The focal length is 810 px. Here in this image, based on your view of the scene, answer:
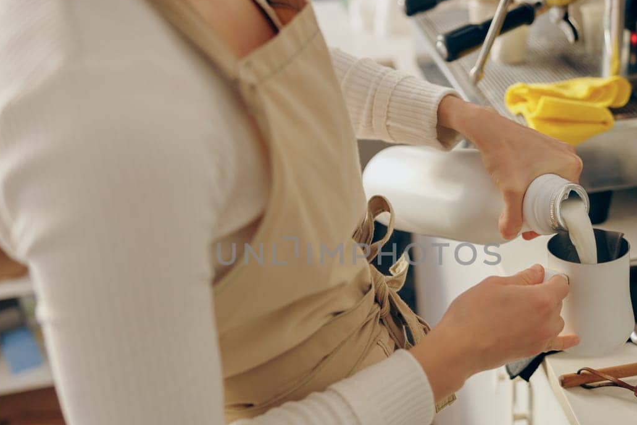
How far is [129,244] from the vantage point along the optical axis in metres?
0.45

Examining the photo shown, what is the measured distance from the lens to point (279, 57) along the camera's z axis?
2.00 feet

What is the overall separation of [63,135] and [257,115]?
0.15m

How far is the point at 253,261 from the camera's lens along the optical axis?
568mm

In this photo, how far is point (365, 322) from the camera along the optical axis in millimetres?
756

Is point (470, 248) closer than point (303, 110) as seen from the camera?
No

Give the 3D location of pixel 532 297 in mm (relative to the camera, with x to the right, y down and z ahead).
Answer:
(191, 76, 715)

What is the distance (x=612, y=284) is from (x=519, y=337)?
0.51 ft

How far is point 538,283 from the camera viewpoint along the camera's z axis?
795 mm

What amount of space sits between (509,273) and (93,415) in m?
0.70

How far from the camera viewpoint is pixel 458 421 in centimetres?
166

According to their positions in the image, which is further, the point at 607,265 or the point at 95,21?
the point at 607,265

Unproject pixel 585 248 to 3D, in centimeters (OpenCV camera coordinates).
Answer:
(26, 3, 79)

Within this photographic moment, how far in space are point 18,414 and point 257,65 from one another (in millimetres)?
1903

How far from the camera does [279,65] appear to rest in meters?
0.61

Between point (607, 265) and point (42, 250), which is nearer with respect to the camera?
point (42, 250)

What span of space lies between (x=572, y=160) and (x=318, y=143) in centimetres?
32

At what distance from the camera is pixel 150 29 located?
52 centimetres

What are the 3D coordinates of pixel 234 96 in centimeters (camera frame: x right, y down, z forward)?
(-6, -8, 56)

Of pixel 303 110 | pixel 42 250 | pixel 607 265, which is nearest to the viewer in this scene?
pixel 42 250

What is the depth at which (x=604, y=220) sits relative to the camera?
1.20 m

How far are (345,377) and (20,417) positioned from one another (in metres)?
1.72

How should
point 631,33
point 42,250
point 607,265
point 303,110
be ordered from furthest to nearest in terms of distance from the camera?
point 631,33 → point 607,265 → point 303,110 → point 42,250
